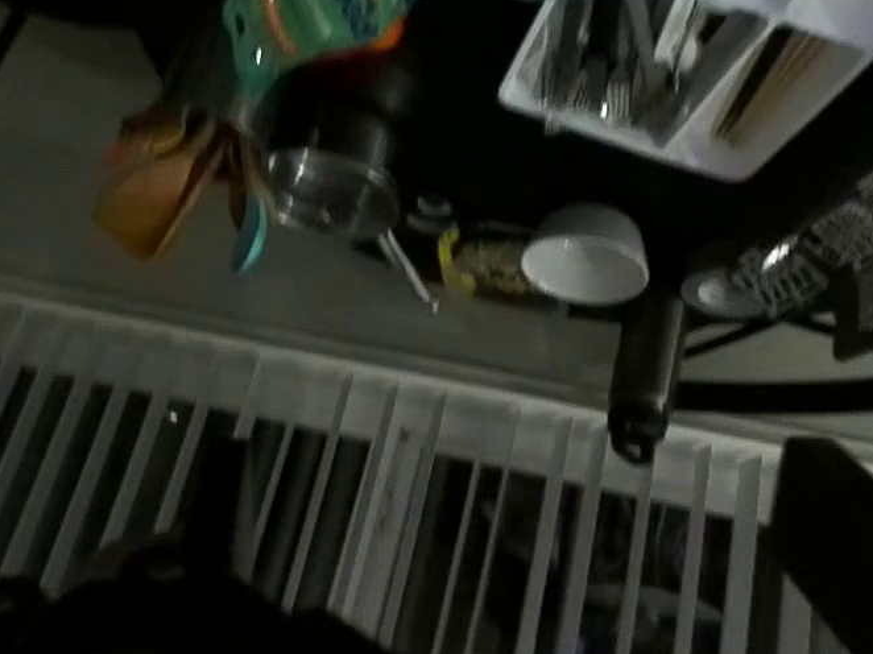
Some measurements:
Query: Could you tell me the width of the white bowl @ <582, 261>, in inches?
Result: 5.4 in.
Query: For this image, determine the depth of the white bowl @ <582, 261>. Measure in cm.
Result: 115.0 cm.
